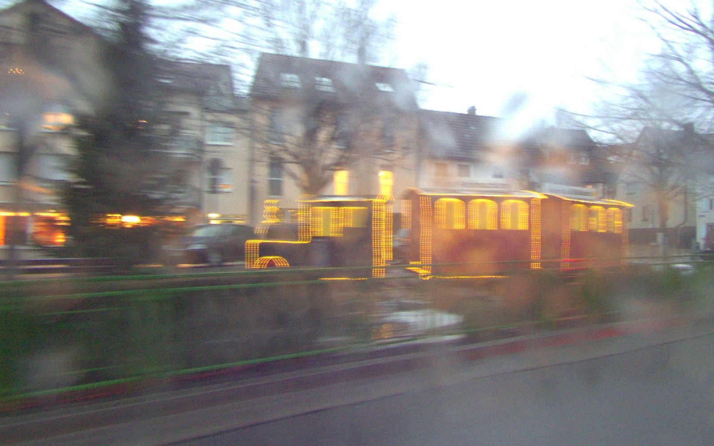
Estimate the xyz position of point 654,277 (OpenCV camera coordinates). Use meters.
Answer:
(5.25, 0.92, 7.55)

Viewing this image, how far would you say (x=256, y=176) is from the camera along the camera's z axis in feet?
83.9

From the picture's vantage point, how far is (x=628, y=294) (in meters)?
7.39

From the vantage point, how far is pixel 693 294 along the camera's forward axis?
7.93 meters

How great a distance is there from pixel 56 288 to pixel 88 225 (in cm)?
823

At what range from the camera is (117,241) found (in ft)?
32.7

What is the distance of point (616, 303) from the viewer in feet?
23.7

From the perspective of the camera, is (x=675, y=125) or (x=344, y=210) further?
(x=675, y=125)

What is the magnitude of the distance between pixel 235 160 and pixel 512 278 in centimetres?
2300

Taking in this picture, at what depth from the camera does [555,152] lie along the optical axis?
73.1 ft

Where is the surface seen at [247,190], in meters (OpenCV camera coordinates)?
(-6.27, -1.79, 25.42)

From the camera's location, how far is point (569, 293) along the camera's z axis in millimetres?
6666

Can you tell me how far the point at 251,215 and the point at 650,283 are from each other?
2119 cm

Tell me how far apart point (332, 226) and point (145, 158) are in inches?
196

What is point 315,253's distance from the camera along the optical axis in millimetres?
8980

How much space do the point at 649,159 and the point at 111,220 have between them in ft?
49.5

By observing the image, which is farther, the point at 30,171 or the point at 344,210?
the point at 344,210

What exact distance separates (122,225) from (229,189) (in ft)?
53.9

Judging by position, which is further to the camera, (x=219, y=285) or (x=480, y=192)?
(x=480, y=192)

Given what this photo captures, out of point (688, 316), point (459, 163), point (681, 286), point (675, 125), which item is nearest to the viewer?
point (688, 316)

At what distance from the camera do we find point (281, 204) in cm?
2595

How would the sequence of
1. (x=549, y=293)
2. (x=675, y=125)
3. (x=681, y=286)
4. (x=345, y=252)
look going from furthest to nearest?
1. (x=675, y=125)
2. (x=345, y=252)
3. (x=681, y=286)
4. (x=549, y=293)

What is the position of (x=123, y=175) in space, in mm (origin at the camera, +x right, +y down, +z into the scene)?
(-5696, -1109, 10981)
